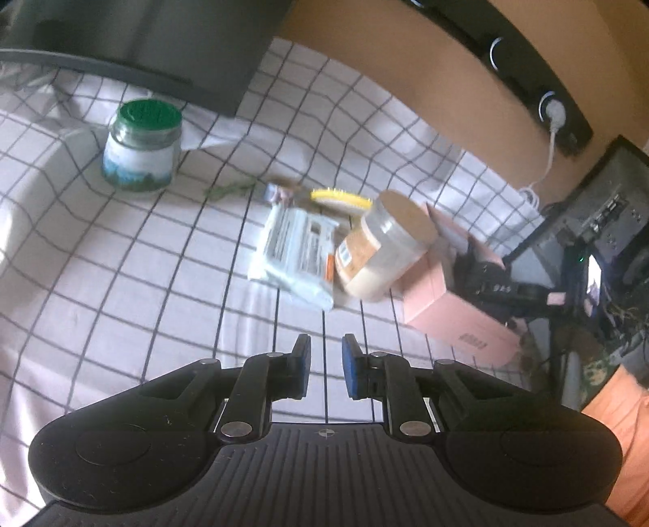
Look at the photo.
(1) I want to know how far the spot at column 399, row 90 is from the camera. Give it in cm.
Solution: Maybe 37.2cm.
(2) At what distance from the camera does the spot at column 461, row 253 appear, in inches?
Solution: The spot at column 461, row 253 sits about 18.8in away.
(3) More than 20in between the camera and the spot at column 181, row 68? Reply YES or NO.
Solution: NO
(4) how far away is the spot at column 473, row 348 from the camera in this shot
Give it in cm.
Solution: Roughly 35.9cm from the viewpoint.
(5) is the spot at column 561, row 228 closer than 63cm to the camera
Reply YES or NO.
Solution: YES
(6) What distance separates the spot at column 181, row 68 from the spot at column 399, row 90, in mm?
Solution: roughly 294mm
